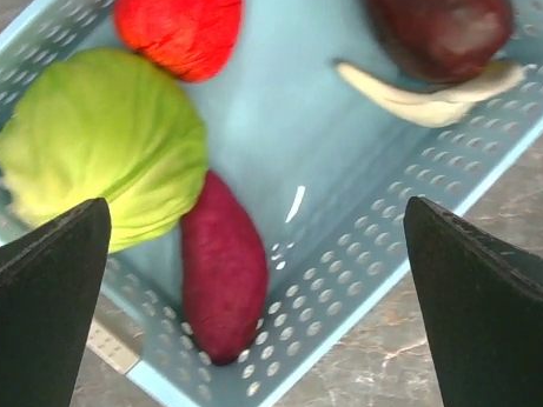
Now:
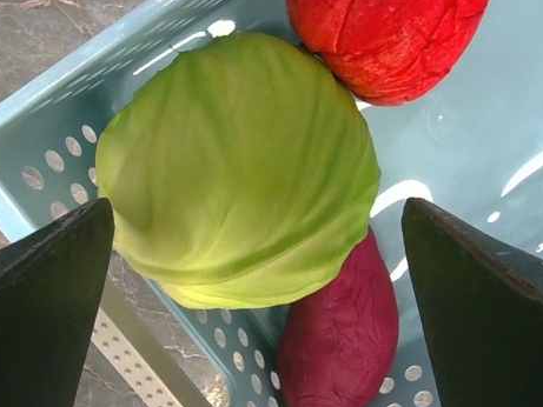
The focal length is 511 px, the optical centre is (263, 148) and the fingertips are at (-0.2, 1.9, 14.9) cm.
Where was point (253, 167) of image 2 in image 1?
[101, 119]
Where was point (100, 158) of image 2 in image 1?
out of view
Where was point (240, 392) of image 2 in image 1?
[153, 329]
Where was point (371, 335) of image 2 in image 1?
[241, 256]
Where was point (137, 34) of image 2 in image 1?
[4, 55]
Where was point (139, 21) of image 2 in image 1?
[2, 46]
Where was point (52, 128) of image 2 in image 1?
out of view
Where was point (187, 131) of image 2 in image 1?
[53, 107]
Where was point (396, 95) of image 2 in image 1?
[198, 67]
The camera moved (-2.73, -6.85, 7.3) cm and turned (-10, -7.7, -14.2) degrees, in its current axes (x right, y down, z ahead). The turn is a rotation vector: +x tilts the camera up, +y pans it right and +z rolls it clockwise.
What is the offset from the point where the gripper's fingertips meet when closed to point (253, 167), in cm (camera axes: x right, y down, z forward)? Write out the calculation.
Same point in image 1: (101, 119)
Lens distortion: small
Without the rotation = (101, 119) rotated by (10, 7.7, 14.2) degrees = (192, 0)
Parallax in y = 0 - 167 = -167 px
Pixels from centre = 0 - 148 = -148 px
Depth = (focal length · move down - pixels from centre · move ahead) / parallax = (511 · (-6.85) - (-148) · 7.3) / (-167) = (-3500.35 - (-1080.4)) / (-167) = -2419.95 / (-167) = 14.5 cm
Right of the camera = (x - centre x) · depth / focal length = (253 - 263) · 14.5 / 511 = -0.3 cm
Down from the camera = (y - centre y) · depth / focal length = (167 - 148) · 14.5 / 511 = 0.5 cm
From the fingertips = (right, down, depth) - fingertips = (-0.3, 0.5, 14.5) - (-0.2, 1.9, 14.9) = (-0.1, -1.4, -0.4) cm
Would closing now pinch that exact spot? maybe
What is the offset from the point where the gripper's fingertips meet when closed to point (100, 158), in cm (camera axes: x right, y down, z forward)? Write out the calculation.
Same point in image 1: out of view, so can't triangulate
Depth ≈ 16.0 cm
Right of the camera = (x - centre x) · depth / focal length = (100 - 263) · 16.0 / 511 = -5.1 cm
Down from the camera = (y - centre y) · depth / focal length = (158 - 148) · 16.0 / 511 = 0.3 cm
From the fingertips = (right, down, depth) - fingertips = (-5.1, 0.3, 16.0) - (-0.2, 1.9, 14.9) = (-4.9, -1.6, 1.1) cm
Would closing now pinch that exact spot? no
